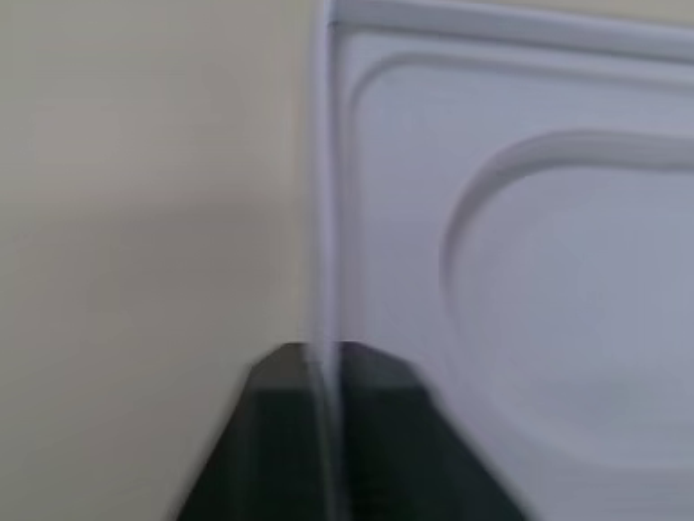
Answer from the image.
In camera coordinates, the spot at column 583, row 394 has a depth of 11.0 cm.
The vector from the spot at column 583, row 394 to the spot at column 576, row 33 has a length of 6.5 cm.
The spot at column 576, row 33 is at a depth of 13.4 cm.
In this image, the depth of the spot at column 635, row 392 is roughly 11.3 cm.
